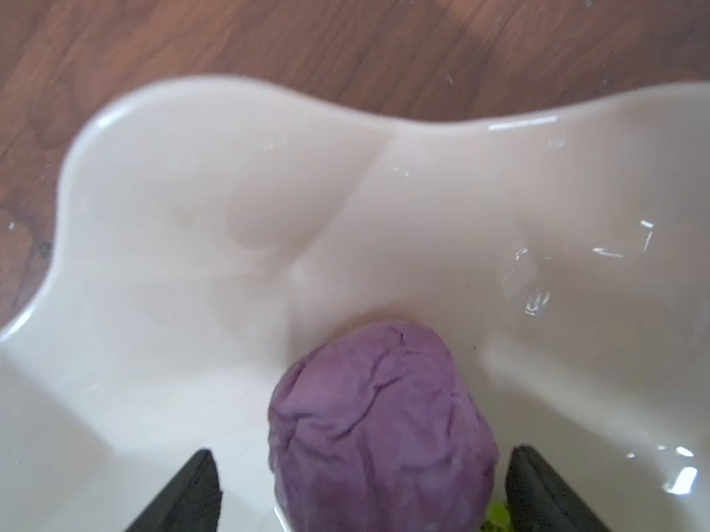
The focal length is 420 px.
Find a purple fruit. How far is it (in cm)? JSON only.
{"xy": [381, 440], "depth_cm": 8.8}
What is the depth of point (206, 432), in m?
0.13
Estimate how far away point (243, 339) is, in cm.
12.0
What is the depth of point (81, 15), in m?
0.12
